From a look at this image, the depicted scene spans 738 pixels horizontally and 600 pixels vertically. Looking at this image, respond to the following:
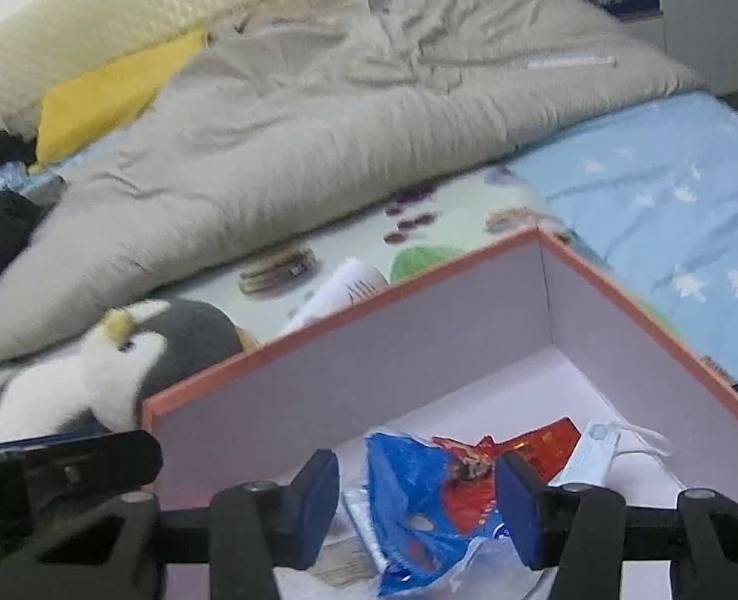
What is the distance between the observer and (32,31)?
1558mm

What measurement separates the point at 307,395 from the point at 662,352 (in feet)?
0.803

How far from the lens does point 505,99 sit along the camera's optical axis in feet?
2.356

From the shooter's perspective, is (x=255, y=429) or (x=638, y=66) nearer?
(x=255, y=429)

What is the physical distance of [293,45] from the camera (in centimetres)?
107.2

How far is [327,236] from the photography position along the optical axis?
68.0cm

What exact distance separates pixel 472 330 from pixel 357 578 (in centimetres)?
20.0

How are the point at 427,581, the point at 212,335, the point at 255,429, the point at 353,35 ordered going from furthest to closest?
the point at 353,35, the point at 212,335, the point at 255,429, the point at 427,581

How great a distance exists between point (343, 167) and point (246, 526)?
0.615 meters

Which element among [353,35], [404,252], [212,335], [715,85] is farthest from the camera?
[715,85]

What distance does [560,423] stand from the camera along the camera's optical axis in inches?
14.90

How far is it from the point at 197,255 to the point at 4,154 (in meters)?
1.537

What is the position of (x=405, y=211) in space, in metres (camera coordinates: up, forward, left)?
(0.107, 0.674, -0.043)

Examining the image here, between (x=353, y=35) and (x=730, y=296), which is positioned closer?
(x=730, y=296)

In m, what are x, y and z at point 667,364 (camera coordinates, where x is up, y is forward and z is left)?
(-0.035, 0.281, -0.167)

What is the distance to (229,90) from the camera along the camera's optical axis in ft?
3.377

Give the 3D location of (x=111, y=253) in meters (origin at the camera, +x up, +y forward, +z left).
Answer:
(0.062, 0.668, 0.332)

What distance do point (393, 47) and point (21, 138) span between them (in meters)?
1.508

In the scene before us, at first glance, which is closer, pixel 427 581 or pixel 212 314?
pixel 427 581

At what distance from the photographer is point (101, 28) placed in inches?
63.41

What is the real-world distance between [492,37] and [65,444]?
106.9 centimetres

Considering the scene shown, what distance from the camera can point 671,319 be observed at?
0.429 m

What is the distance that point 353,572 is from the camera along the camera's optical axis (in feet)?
1.047
